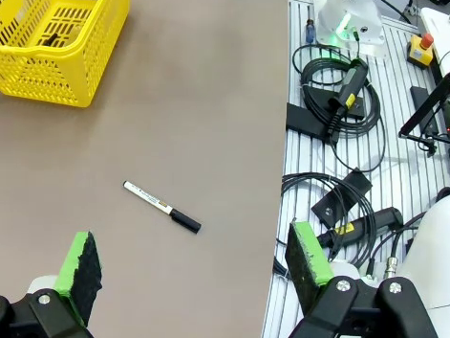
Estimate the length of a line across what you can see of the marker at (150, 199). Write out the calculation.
Actual size ≈ 13.8 cm
Edges: (123, 183), (199, 229)
Size in pixels = √((199 − 123)² + (229 − 183)²) = 89 px
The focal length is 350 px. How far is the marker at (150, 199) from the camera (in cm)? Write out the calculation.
Distance from the camera = focal length × actual size ÷ size in pixels = 350 × 13.8 ÷ 89 = 54.3 cm
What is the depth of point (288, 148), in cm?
73.9
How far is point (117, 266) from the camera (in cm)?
47.2
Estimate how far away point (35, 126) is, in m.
0.590
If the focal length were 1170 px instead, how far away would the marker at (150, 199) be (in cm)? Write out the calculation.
Distance from the camera = focal length × actual size ÷ size in pixels = 1170 × 13.8 ÷ 89 = 181.4 cm
